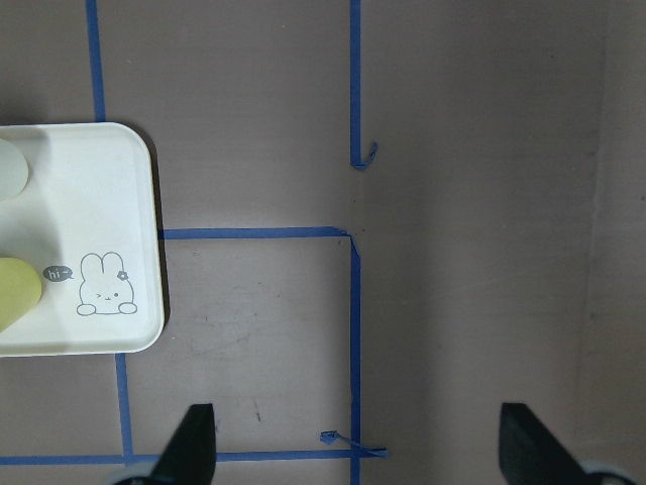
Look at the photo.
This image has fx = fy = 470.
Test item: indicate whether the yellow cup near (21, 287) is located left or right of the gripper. left
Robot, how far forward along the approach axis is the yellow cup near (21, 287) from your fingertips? 26 cm
